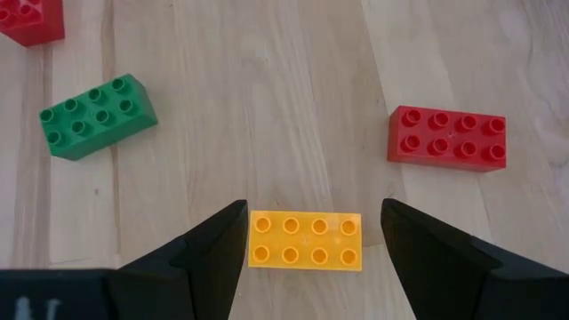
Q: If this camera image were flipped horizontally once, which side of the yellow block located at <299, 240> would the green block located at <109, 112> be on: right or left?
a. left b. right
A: b
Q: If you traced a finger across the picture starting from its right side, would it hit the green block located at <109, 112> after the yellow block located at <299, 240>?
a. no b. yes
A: b
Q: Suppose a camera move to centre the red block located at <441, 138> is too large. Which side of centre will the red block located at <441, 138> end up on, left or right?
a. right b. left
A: b
